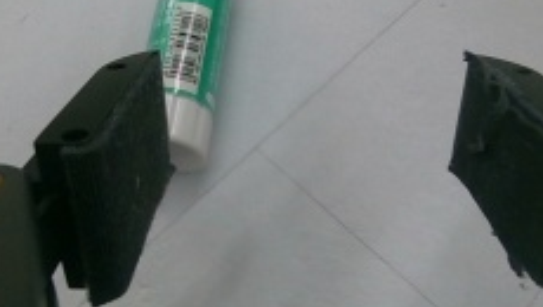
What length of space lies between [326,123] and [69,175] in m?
0.107

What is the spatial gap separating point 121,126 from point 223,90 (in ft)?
0.305

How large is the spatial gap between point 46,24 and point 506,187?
168mm

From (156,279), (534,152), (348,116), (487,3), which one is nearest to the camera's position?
(534,152)

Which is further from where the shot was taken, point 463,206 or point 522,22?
point 522,22

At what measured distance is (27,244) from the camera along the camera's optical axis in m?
0.066

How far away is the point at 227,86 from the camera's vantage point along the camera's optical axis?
17.8 centimetres

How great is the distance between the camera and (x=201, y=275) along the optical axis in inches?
5.88

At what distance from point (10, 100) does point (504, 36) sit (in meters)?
0.178

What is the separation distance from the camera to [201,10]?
0.534ft

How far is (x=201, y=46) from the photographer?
0.158 meters

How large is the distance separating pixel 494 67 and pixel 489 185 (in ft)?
0.076

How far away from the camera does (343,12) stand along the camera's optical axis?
193 mm

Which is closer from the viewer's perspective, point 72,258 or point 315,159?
point 72,258

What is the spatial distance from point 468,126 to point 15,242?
8.6 centimetres

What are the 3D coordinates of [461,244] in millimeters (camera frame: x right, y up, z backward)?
(57, -27, -154)

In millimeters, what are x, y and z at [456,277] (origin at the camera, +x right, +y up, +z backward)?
(54, -36, -150)

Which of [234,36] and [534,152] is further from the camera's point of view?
[234,36]

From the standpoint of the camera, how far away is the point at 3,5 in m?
0.193

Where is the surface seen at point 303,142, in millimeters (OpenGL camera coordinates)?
(11, 4, -169)

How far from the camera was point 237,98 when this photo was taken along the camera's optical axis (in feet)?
0.577

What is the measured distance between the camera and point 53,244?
0.260 ft

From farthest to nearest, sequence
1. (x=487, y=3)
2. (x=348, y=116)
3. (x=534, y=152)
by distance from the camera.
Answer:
(x=487, y=3), (x=348, y=116), (x=534, y=152)
